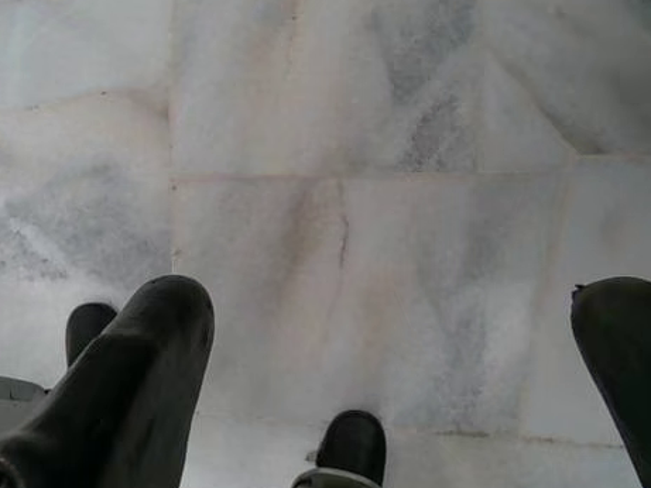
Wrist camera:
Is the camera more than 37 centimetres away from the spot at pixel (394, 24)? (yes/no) Yes.
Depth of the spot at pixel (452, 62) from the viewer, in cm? 65.6 centimetres.
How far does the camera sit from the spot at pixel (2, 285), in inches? 26.3 inches.
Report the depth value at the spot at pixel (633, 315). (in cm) 8.8 centimetres.
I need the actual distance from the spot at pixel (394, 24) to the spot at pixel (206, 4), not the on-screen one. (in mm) 226 millimetres.
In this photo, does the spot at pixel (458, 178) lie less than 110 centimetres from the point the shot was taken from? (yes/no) Yes.
